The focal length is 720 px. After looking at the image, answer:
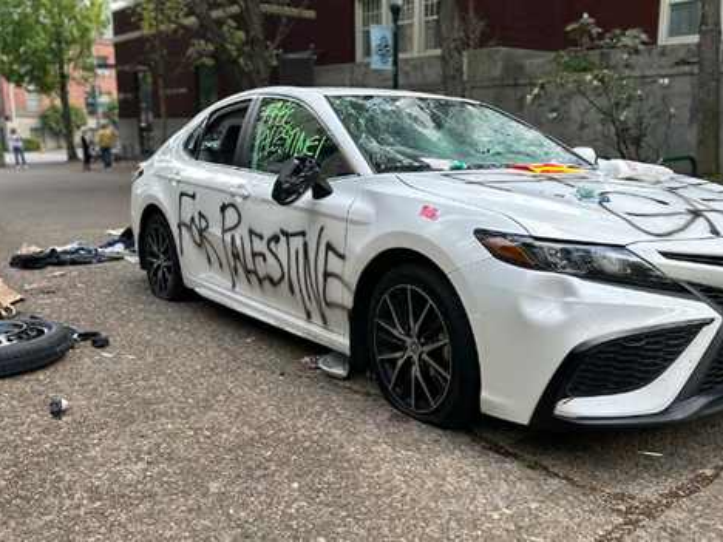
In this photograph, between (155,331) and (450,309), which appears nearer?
(450,309)

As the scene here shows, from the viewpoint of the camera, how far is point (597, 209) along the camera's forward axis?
113 inches

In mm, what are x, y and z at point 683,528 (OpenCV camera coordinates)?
(1093, 876, 2394)

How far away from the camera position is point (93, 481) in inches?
112

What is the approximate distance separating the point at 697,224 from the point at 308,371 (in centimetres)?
216

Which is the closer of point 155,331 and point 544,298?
point 544,298

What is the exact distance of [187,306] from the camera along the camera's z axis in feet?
18.0

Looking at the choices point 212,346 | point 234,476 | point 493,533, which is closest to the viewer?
point 493,533

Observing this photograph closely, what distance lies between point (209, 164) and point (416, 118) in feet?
5.05

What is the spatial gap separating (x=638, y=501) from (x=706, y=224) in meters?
1.15

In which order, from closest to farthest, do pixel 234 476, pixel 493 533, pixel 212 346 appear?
pixel 493 533
pixel 234 476
pixel 212 346

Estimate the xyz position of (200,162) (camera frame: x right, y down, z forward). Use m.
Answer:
(-1.10, -0.74, 4.99)

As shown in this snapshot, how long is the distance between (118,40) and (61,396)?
3342 centimetres

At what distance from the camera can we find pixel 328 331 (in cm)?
376

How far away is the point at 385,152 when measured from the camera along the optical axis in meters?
3.68

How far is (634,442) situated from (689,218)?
0.98 meters

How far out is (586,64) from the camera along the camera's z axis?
1249 centimetres

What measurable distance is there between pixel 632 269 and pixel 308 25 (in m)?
21.0

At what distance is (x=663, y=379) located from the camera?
262cm

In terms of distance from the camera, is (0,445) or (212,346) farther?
(212,346)

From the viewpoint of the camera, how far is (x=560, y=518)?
2486mm

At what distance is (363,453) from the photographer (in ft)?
9.90

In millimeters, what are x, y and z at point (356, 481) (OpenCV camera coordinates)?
(-20, 810, 2793)
